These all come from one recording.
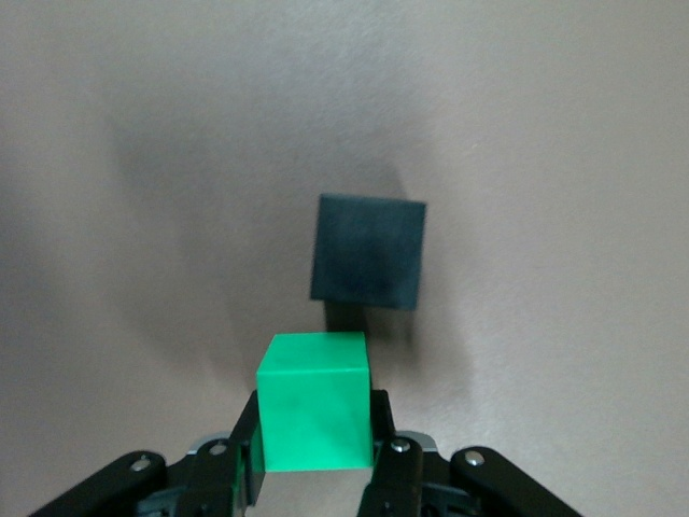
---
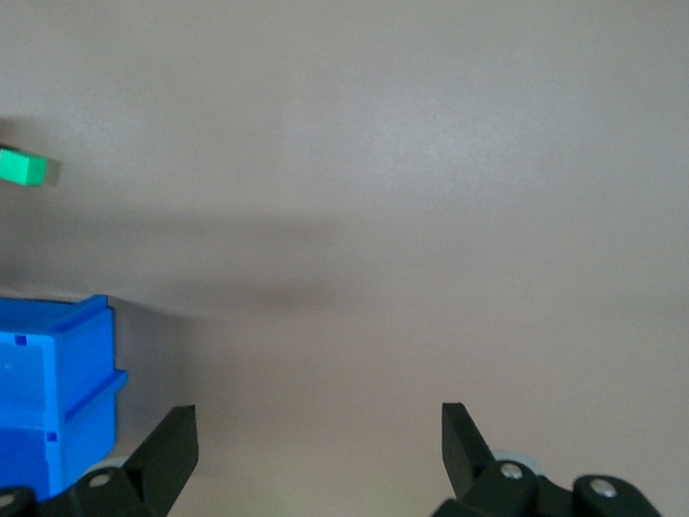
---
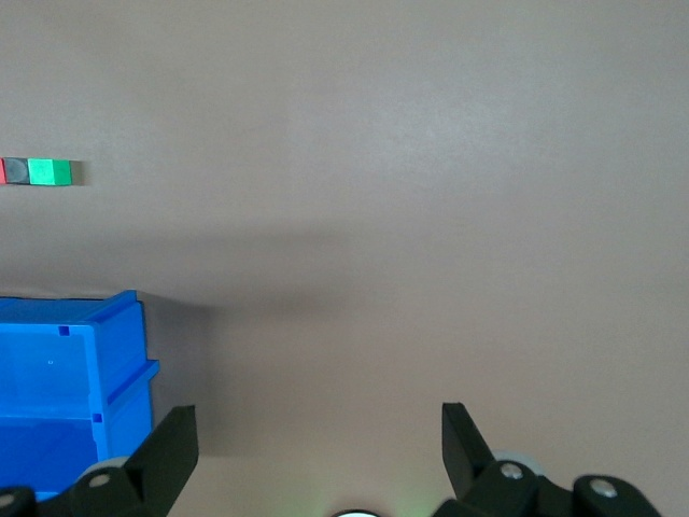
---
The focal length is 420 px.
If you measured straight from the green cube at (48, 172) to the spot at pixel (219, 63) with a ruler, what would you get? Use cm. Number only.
27.6
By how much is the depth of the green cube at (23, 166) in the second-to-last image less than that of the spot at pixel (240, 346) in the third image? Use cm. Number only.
13.3
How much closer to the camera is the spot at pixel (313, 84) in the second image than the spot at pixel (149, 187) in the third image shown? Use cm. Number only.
8.0
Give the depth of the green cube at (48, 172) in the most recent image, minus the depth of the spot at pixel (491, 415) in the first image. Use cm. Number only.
40.2
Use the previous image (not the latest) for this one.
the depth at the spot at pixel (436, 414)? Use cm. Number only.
61.9
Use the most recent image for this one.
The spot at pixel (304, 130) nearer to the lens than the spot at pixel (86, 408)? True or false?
true
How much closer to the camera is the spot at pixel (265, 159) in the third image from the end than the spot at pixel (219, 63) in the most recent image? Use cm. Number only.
39.6
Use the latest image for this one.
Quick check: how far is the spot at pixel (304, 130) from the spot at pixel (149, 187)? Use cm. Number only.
24.3
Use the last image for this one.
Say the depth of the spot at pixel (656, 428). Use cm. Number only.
64.7
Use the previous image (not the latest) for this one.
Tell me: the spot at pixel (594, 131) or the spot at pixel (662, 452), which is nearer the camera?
spot at pixel (594, 131)
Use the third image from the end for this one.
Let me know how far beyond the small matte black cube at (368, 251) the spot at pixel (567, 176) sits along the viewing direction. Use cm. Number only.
2.9
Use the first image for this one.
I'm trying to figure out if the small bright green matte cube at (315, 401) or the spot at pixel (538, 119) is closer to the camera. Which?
small bright green matte cube at (315, 401)
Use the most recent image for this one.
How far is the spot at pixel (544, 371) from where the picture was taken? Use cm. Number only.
63.6
